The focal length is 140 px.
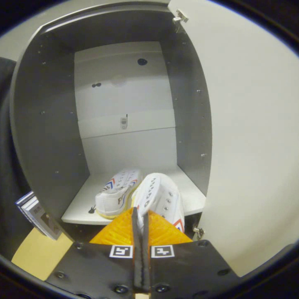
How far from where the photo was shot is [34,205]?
346mm

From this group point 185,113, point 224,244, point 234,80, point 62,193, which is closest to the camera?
point 234,80

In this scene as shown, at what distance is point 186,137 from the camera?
1.231ft

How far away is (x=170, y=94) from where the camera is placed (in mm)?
443

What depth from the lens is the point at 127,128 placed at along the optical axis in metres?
0.451

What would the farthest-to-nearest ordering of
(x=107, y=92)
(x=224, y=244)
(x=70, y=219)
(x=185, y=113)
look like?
(x=107, y=92)
(x=185, y=113)
(x=70, y=219)
(x=224, y=244)

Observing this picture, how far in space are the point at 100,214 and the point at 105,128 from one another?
0.320 m

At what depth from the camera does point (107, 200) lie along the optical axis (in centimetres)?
21.5

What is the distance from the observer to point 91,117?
1.400 feet

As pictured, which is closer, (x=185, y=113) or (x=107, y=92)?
(x=185, y=113)

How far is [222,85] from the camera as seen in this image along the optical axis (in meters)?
0.159

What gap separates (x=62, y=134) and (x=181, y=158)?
0.375 metres

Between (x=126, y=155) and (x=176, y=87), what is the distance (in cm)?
31.4

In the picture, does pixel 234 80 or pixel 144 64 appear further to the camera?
pixel 144 64

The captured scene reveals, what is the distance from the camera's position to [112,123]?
1.447ft

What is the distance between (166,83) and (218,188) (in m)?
0.418

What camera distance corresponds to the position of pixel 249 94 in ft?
0.378

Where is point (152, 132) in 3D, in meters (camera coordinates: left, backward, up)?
(-0.013, -0.466, 0.068)

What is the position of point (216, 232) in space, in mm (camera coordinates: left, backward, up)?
(-142, -201, -192)

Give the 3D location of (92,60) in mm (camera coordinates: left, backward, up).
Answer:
(207, -376, 394)

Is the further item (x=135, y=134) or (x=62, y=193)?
(x=135, y=134)

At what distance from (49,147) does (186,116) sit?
14.08 inches

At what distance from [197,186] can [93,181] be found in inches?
12.52
